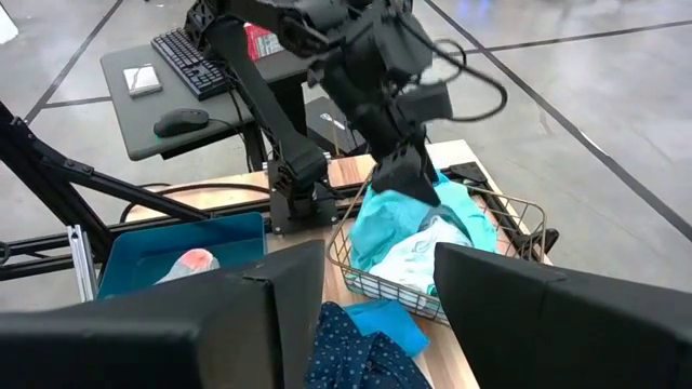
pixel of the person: not visible
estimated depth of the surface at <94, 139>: 2.40 metres
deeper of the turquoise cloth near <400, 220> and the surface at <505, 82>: the surface at <505, 82>
